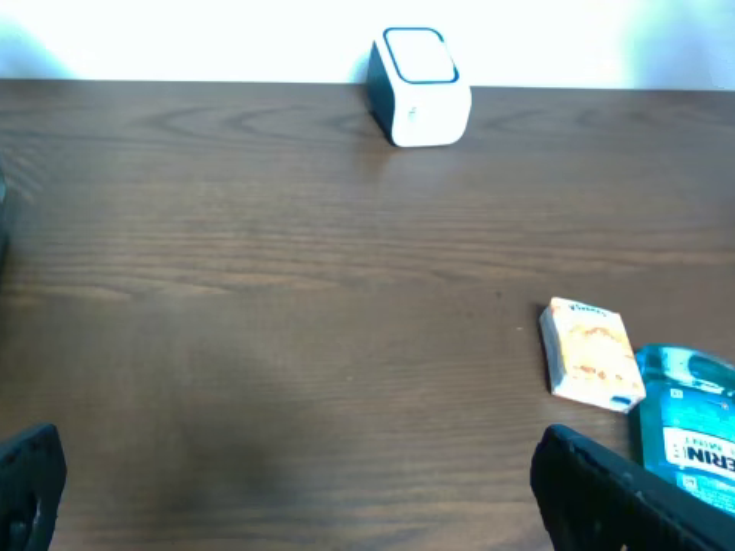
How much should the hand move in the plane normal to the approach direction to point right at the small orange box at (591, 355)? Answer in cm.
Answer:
Go 20.1 centimetres right and 12.3 centimetres down.
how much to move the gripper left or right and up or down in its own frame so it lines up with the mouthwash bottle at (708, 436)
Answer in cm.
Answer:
Shift 24.3 centimetres right and 13.9 centimetres down.
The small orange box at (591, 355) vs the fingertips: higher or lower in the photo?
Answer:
In the photo, the small orange box at (591, 355) appears higher than the fingertips.
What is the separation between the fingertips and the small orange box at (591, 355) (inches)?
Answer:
It measures 12.3 inches.
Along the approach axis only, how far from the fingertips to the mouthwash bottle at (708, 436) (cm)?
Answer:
Looks like 14.7 centimetres.
